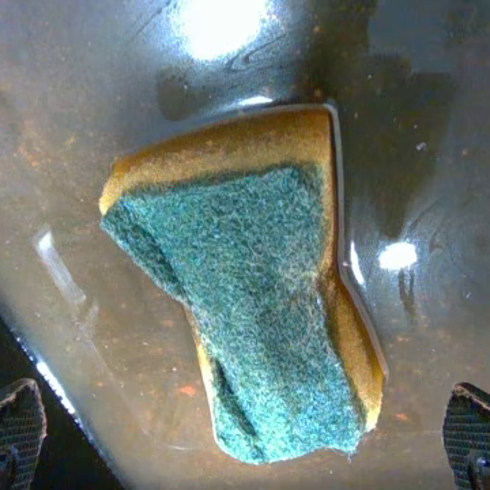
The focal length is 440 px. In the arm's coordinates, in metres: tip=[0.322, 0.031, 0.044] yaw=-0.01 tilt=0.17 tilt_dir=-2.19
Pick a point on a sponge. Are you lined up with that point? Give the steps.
Sponge: at (245, 272)
Where the gripper would land: (247, 348)
Offset right in the picture ≈ 0.000 m
Offset up in the picture ≈ 0.022 m
Picture right, in the arm's axes = (cos(yaw), sin(yaw)) = (cos(-0.01), sin(-0.01)) = (1.000, -0.010)
Picture up, in the arm's axes = (-sin(yaw), cos(yaw)) = (0.010, 1.000)
Move = offset right × picture right + offset up × picture up = 0.000 × (1.000, -0.010) + 0.022 × (0.010, 1.000) = (0.000, 0.022) m
Goal = tip + move = (0.322, 0.031) + (0.000, 0.022) = (0.322, 0.053) m
Distance to move = √(0.000² + 0.022²) = 0.022 m
Lined up (within 0.02 m)? 0.022 ≥ 0.02, so no
